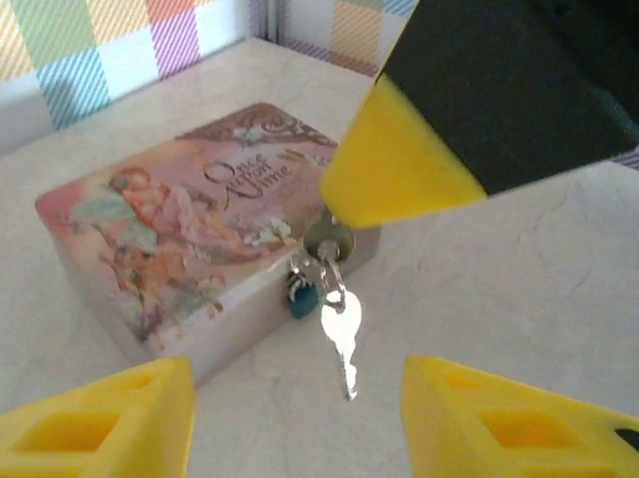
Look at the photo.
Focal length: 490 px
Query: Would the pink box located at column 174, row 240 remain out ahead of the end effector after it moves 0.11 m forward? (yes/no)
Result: Yes.
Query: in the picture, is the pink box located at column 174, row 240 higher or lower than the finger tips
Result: Higher.
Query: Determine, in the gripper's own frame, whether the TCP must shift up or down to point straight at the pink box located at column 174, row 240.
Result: Down.
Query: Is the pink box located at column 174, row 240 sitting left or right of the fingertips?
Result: left
